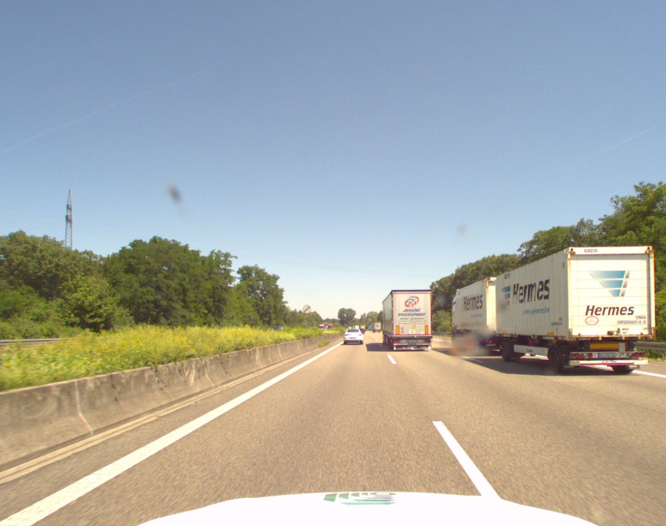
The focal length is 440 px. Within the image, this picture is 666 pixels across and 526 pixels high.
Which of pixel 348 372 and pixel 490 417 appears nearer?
pixel 490 417

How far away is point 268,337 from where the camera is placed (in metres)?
19.5

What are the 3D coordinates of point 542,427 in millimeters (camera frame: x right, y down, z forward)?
(3126, 2416, 6215)

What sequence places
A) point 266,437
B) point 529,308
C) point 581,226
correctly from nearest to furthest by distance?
point 266,437 < point 529,308 < point 581,226

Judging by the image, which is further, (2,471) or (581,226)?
(581,226)

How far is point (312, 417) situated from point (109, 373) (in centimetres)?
349

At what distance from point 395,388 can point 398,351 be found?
16.9m

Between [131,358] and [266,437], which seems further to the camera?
[131,358]

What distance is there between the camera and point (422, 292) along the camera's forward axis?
27.0m

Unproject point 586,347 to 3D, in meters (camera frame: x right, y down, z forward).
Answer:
(7.35, 2.43, 12.33)

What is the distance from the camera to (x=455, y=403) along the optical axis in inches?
329

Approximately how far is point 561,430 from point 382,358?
16308mm

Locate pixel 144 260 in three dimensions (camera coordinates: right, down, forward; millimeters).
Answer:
(-24913, -82, 60948)

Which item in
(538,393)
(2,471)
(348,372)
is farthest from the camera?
(348,372)

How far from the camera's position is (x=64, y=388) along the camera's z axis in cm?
628

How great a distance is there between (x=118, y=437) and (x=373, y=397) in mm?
5120

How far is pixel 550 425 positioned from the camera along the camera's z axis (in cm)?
627

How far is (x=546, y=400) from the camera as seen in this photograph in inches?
335

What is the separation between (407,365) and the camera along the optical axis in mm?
17170

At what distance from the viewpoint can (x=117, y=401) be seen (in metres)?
7.39

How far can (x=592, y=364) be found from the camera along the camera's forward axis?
1170cm

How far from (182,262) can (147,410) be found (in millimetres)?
56791

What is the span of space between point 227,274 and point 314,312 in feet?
145
